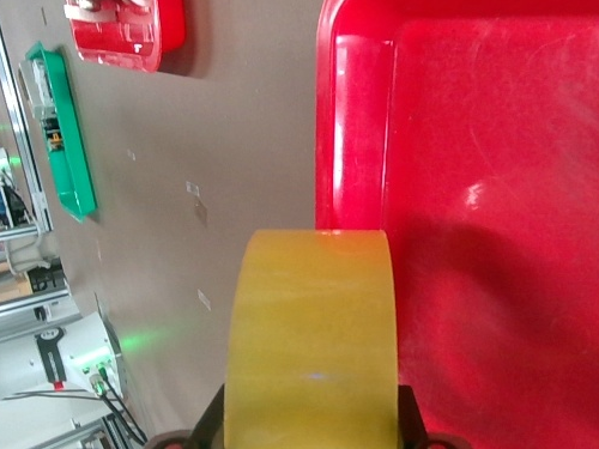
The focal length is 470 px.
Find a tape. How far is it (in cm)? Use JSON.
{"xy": [312, 386], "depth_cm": 12.8}
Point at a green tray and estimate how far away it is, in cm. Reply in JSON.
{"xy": [77, 194], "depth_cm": 87.5}
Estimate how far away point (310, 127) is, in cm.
28.9
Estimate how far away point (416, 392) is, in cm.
26.4
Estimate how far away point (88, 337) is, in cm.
108.9
